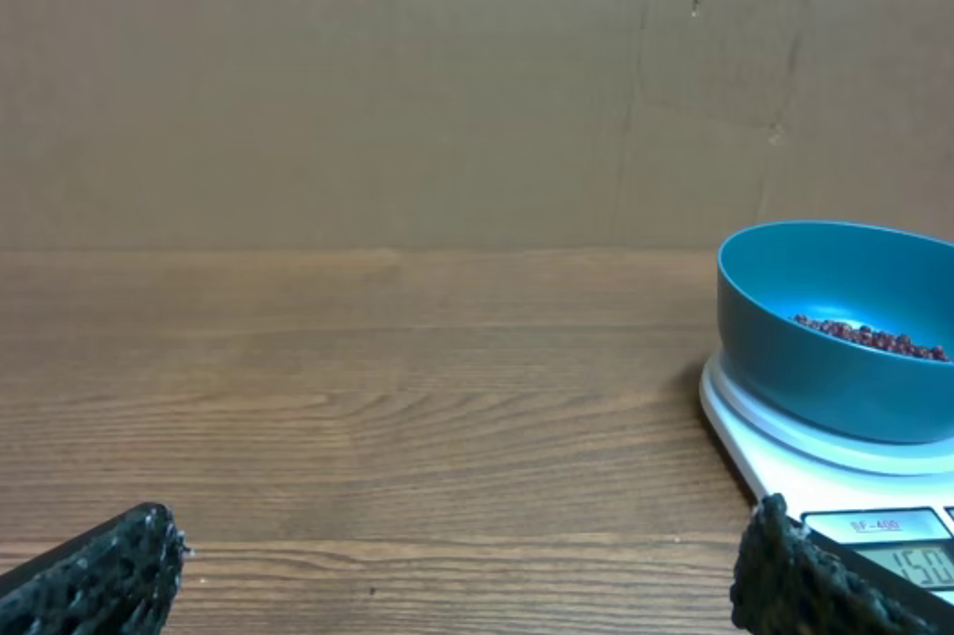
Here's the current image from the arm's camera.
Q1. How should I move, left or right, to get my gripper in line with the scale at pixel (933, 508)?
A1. Right.

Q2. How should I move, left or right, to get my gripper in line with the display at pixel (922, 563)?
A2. Right.

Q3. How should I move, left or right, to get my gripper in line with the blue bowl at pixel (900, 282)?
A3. Right.

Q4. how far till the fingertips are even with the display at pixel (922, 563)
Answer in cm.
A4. About 12 cm.

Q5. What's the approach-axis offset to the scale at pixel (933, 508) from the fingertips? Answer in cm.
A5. About 15 cm.

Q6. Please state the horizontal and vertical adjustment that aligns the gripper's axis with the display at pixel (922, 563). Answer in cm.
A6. 20 cm to the right, then 14 cm down.

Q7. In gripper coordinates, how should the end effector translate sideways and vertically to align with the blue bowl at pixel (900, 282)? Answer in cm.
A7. 28 cm to the right, then 7 cm down.

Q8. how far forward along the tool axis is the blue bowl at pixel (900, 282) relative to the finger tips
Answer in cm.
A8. About 28 cm.

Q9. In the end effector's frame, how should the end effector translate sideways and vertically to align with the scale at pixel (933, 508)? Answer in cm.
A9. 23 cm to the right, then 13 cm down.

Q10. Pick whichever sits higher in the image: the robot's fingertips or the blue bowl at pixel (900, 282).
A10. The blue bowl at pixel (900, 282).

